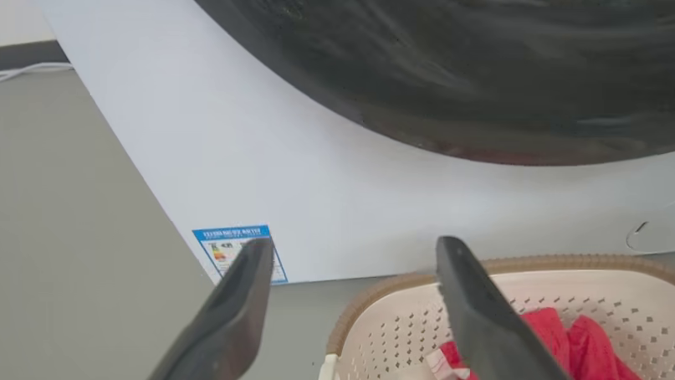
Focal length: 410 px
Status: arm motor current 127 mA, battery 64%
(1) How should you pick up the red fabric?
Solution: Pinch a raised fold gently between your fingers and lift slowly so it doesn't snag.
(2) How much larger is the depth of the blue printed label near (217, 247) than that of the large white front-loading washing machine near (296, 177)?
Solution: ~92 mm.
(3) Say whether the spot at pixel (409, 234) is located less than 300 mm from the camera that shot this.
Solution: Nope.
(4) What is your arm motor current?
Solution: 127 mA
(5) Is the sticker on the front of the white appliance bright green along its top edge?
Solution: No, the sticker's top edge is blue.
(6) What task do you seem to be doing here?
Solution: Handling laundry at a washing machine
